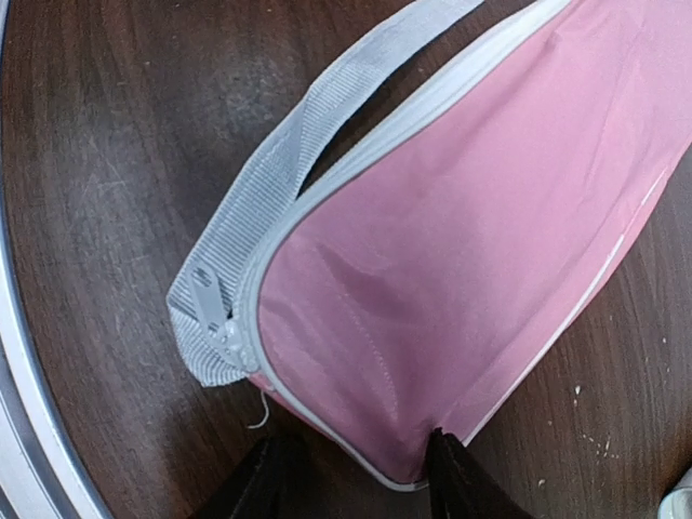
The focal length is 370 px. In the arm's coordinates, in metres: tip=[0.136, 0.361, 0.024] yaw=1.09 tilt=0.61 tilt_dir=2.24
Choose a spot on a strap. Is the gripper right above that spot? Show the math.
Strap: at (267, 184)
Going straight down, the gripper lands at: (349, 443)
Error right in the picture ~ -0.023 m
Error up in the picture ~ 0.078 m
Picture right, in the arm's axes = (cos(yaw), sin(yaw)) = (cos(1.09), sin(1.09)) = (0.462, 0.887)
Picture up, in the arm's axes = (-sin(yaw), cos(yaw)) = (-0.887, 0.462)
Move = error right * picture right + error up * picture up = -0.023 * (0.462, 0.887) + 0.078 * (-0.887, 0.462) = (-0.080, 0.016) m
Goal = tip + move = (0.136, 0.361) + (-0.080, 0.016) = (0.056, 0.377) m
Distance to move = sqrt((-0.080)**2 + 0.016**2) = 0.082 m
Lined up (within 0.02 m)? 0.082 >= 0.02, so no
